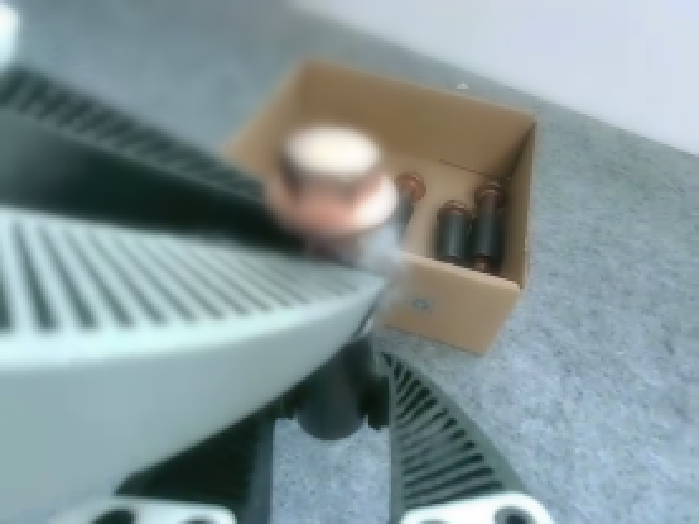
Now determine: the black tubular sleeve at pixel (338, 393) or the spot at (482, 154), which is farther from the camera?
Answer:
That would be the spot at (482, 154).
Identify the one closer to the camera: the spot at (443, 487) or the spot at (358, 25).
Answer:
The spot at (443, 487) is closer to the camera.
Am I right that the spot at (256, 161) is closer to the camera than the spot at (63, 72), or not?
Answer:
yes
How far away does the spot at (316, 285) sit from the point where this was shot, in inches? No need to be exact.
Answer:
Roughly 3 inches from the viewpoint.
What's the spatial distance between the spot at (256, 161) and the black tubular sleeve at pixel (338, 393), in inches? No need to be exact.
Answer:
Roughly 8 inches.
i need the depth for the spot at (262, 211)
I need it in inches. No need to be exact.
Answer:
About 3 inches.
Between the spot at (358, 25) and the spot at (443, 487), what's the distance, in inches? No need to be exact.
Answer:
Around 19 inches, point to point.
